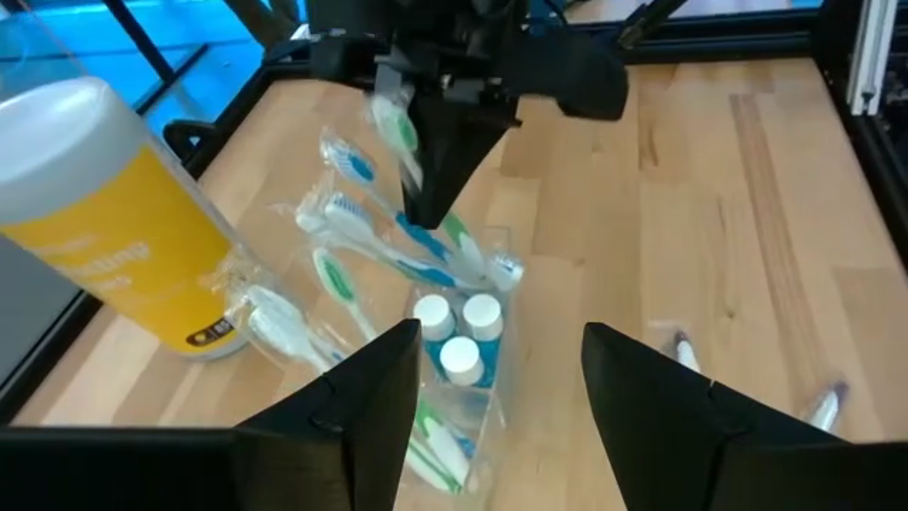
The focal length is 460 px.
Q: Before grasping the toothbrush at <395, 127>, what lateral and vertical alignment move is needed?
A: left: 4.3 cm / up: 3.9 cm
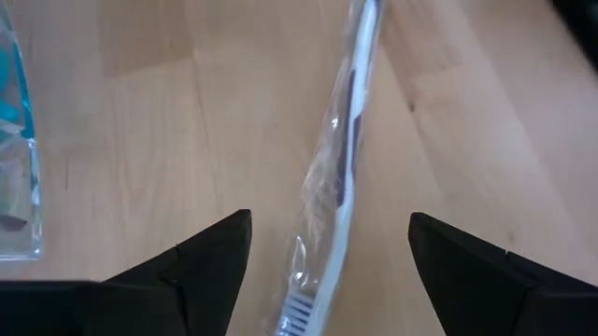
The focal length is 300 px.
Q: Before grasping the toothbrush at <304, 316>, what lateral and vertical alignment move is needed?
A: left: 0.9 cm / down: 3.9 cm
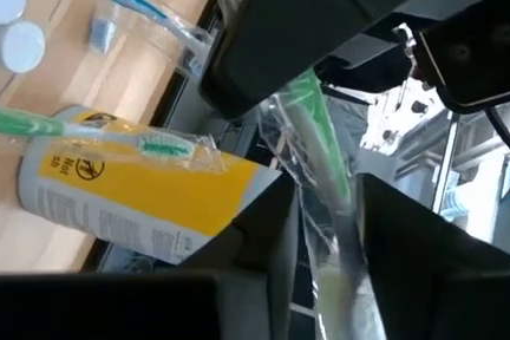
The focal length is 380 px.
Q: Before grasping the cap at <4, 45>, what lateral and vertical alignment move is needed?
A: left: 12.7 cm / up: 3.2 cm
